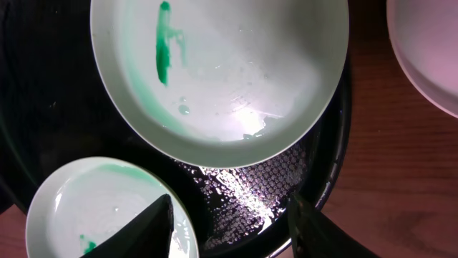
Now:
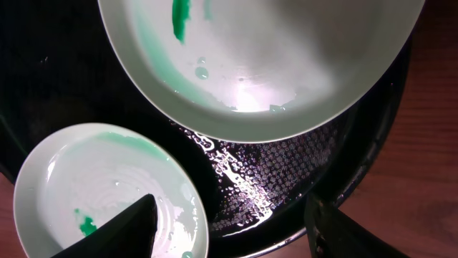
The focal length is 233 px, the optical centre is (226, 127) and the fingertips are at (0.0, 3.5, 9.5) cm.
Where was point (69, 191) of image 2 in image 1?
[74, 219]
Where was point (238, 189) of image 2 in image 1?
[225, 209]
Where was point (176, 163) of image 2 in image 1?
[167, 188]
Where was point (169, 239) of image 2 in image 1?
out of view
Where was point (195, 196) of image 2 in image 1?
[186, 219]
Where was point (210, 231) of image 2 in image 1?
[202, 250]
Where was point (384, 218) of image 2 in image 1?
[360, 230]
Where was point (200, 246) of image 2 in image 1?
out of view
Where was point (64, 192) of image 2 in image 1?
[70, 220]
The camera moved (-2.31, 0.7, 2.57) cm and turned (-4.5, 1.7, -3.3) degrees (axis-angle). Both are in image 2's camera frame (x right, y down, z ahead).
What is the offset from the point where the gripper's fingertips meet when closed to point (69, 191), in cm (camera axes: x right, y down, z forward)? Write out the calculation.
Match in image 1: (74, 219)
Lens distortion: small
Corrected for the turn = (74, 219) rotated by (4.5, -1.7, 3.3) degrees = (64, 191)
Shift in x = 64 - 69 = -5 px, too small to triangulate
Estimated depth ≈ 22.5 cm
Right of the camera ≈ -15.4 cm
Down from the camera ≈ 6.2 cm
Offset = (right, down, depth) - fingertips = (-15.4, 6.2, 22.5) - (0.0, 3.5, 9.5) = (-15.4, 2.7, 13.0) cm
Between the fingers? no
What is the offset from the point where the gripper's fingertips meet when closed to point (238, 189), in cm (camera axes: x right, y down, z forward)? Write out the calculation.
Match in image 1: (225, 209)
Lens distortion: small
Corrected for the turn = (225, 209) rotated by (4.5, -1.7, 3.3) degrees = (214, 189)
Shift in x = 214 - 238 = -24 px
Pixels from centre = 214 - 226 = -12 px
Depth = (focal length × move right - pixels from centre × move ahead) / shift = (233 × (-2.31) - (-12) × 2.57) / (-24) = (-538.23 - (-30.84)) / (-24) = -507.39 / (-24) = 21.1 cm
Right of the camera = (x - centre x) × depth / focal length = (238 - 226) × 21.1 / 233 = 1.1 cm
Down from the camera = (y - centre y) × depth / focal length = (189 - 127) × 21.1 / 233 = 5.6 cm
Offset = (right, down, depth) - fingertips = (1.1, 5.6, 21.1) - (0.0, 3.5, 9.5) = (1.1, 2.1, 11.6) cm
Between the fingers? no
